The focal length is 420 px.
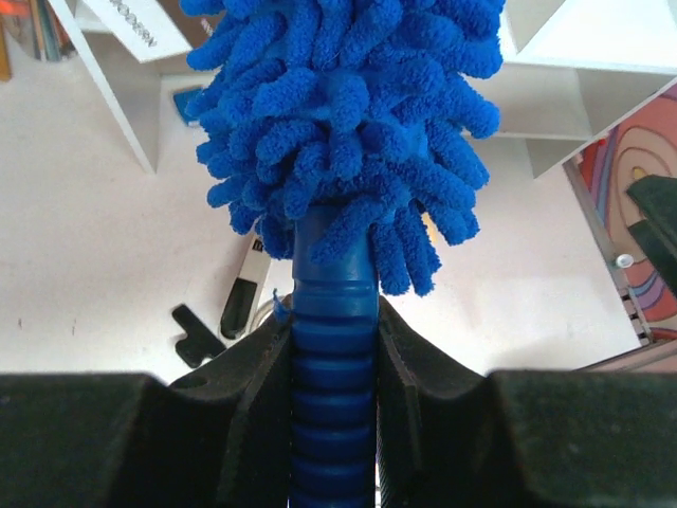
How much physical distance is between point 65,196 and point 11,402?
57.7 centimetres

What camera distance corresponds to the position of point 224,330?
445 millimetres

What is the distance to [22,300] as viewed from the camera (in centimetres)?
46.9

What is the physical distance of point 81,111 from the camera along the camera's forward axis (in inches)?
21.40

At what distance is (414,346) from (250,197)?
57 mm

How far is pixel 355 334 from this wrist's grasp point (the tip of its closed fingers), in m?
0.040

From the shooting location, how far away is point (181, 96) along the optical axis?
0.553 meters

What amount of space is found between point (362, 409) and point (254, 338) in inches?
1.37

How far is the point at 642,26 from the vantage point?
413 mm

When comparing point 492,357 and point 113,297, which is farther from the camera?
point 492,357

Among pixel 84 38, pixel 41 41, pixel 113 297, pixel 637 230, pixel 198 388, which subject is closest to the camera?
pixel 198 388

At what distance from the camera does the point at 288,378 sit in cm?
10.7

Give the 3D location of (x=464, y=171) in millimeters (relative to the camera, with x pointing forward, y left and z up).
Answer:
(110, -34, 22)

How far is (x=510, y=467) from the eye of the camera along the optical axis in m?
0.036

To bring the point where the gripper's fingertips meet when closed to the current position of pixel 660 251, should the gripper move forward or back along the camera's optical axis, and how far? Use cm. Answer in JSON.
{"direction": "forward", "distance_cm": 12.5}

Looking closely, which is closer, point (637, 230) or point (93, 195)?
point (637, 230)

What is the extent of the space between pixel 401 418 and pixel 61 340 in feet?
1.690

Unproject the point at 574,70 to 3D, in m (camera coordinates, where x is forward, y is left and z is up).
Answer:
(0.556, -0.319, 0.248)

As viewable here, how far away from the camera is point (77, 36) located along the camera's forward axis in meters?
0.319

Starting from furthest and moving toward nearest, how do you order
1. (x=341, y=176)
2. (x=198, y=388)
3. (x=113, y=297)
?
(x=113, y=297)
(x=341, y=176)
(x=198, y=388)

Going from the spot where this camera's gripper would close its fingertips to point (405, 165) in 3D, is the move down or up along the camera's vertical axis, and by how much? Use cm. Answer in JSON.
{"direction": "up", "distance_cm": 3.9}

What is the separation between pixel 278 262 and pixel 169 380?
0.187 metres

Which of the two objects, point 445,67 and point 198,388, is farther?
point 445,67

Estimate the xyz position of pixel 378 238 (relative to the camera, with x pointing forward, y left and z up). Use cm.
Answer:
(11.1, -1.0, 0.4)

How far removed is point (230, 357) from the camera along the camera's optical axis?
9.1 cm

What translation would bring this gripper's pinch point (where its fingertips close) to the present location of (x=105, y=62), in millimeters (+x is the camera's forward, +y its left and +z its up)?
(212, 204, 185)

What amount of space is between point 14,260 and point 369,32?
54.6 centimetres
